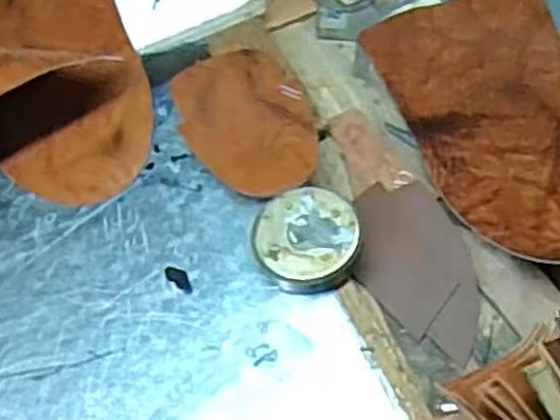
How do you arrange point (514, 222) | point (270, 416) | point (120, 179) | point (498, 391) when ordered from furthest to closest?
point (120, 179), point (514, 222), point (270, 416), point (498, 391)

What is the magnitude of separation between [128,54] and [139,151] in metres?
0.092

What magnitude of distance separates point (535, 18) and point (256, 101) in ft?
0.862

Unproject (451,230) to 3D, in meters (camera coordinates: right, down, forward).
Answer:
(0.130, 0.015, 0.557)

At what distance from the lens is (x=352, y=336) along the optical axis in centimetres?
50.2

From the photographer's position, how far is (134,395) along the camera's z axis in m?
0.497

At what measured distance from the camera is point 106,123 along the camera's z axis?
23.84 inches

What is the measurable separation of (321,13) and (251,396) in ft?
1.242

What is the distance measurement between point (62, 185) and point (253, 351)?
21.6 centimetres

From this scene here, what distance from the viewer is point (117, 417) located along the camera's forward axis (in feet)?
1.609

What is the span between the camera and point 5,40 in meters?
0.657

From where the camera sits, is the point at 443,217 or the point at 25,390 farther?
the point at 443,217

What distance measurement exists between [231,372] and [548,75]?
0.367 metres

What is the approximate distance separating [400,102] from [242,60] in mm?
142

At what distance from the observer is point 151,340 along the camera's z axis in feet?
1.700

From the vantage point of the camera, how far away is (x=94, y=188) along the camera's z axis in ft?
1.934

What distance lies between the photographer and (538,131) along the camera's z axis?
1.964 feet

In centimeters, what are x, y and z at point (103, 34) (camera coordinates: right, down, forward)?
(-15.4, -15.3, 64.2)

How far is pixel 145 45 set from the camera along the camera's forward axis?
639 millimetres

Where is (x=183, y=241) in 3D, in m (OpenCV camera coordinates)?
(-0.073, 0.024, 0.558)

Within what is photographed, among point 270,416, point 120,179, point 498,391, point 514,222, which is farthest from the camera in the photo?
point 120,179

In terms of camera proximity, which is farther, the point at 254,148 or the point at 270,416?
the point at 254,148
